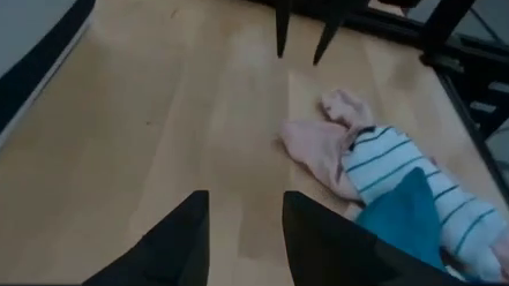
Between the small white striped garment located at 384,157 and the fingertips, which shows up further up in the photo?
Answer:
The small white striped garment located at 384,157 is further up in the photo.
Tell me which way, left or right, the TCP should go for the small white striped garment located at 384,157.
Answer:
Right, that's it.
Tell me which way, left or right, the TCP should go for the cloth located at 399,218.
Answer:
Right, that's it.
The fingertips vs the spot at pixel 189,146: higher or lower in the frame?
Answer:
The fingertips are lower in the frame.
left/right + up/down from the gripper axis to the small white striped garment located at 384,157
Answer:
The sideways and vertical offset from the gripper's axis to the small white striped garment located at 384,157 is 15.5 cm to the right and 8.0 cm down.
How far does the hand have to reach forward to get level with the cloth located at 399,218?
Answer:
Still 16.3 cm.
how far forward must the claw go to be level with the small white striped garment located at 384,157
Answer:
The small white striped garment located at 384,157: 24.1 cm.
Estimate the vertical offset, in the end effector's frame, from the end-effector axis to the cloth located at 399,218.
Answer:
The gripper's vertical error to the cloth located at 399,218, expressed in its own frame, is 10.1 cm down.
